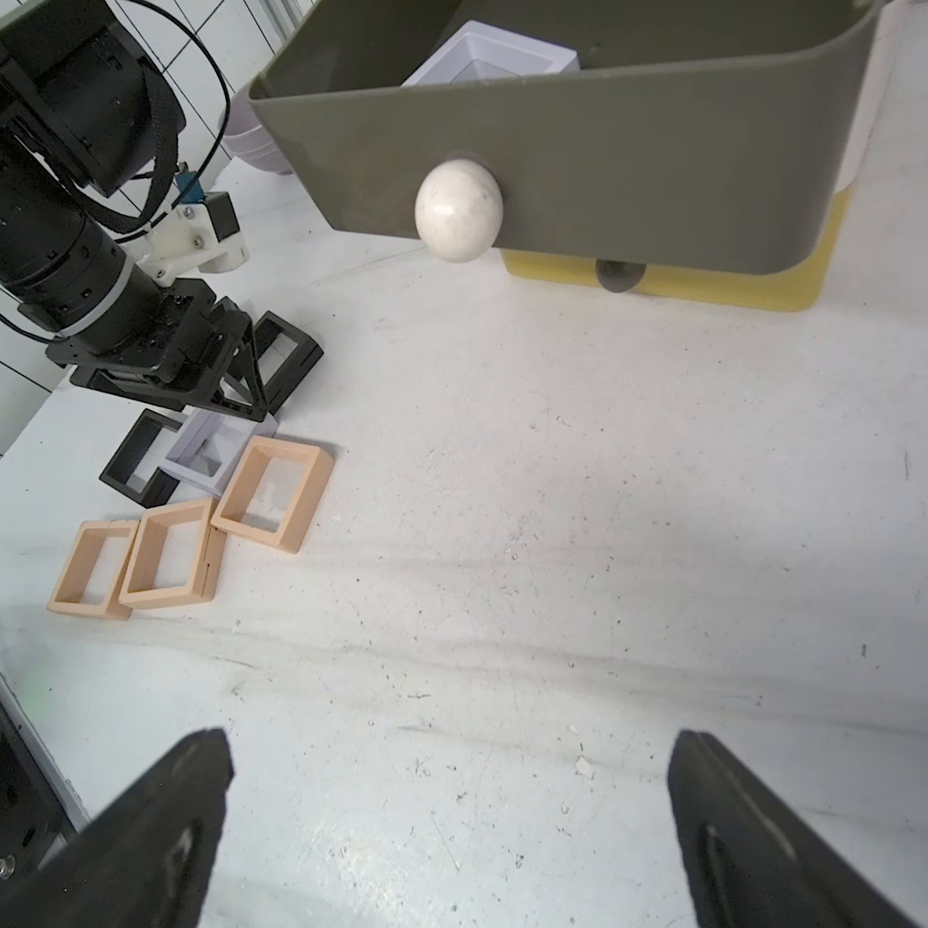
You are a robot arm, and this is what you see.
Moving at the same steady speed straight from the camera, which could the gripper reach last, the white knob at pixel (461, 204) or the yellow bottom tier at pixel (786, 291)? The yellow bottom tier.
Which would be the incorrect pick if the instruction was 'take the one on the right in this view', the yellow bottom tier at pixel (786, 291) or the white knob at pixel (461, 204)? The white knob.
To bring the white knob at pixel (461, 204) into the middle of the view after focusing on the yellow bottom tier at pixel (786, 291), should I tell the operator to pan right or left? Left.
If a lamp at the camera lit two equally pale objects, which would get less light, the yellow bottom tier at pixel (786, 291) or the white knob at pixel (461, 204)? The yellow bottom tier.
